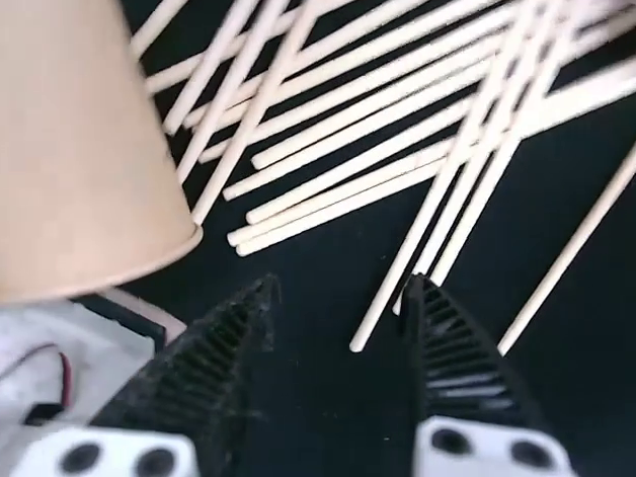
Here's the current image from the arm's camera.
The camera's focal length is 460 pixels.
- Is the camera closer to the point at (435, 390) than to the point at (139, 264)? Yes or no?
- yes
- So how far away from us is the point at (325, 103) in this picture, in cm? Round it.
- about 18 cm
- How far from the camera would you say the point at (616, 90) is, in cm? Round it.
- about 19 cm
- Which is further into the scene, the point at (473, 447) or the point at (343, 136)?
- the point at (343, 136)
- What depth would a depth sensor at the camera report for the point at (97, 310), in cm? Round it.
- about 20 cm
